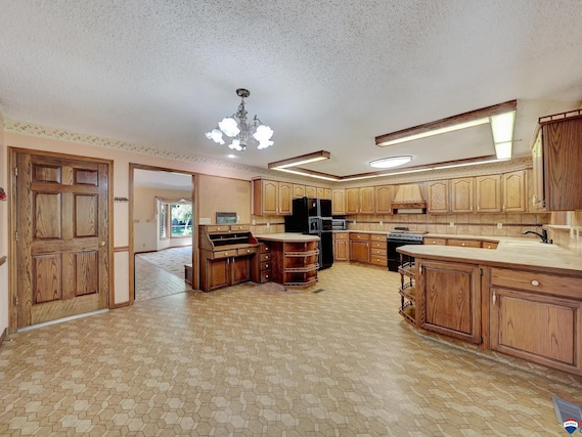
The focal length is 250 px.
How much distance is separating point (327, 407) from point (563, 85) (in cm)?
314

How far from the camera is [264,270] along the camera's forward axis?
4.80 m

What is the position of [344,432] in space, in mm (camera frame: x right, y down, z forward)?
(326, 1290, 1470)

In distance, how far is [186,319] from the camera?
125 inches

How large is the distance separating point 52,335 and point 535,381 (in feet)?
15.4

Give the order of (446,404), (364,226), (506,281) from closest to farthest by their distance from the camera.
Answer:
(446,404) → (506,281) → (364,226)

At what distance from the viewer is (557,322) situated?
182cm

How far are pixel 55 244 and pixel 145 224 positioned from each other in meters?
6.19

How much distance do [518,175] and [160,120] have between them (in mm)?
5884

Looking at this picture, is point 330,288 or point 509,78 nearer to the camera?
point 509,78

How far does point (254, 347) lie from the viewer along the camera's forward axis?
2465 millimetres

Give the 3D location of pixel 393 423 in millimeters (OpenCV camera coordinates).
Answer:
(647, 1284, 1517)

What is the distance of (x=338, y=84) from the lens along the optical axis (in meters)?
2.01

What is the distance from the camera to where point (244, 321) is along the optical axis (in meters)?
3.07

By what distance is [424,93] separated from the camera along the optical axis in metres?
2.13

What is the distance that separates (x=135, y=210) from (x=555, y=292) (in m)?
10.2

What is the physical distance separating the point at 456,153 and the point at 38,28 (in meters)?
5.12

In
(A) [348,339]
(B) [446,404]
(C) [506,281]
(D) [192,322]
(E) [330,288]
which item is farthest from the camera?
(E) [330,288]

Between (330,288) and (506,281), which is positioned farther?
(330,288)

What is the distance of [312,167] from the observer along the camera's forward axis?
5.47 metres

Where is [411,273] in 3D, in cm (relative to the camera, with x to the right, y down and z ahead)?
(137, 62, 273)

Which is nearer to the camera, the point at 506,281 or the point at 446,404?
the point at 446,404

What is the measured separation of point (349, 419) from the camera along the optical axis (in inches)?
61.6
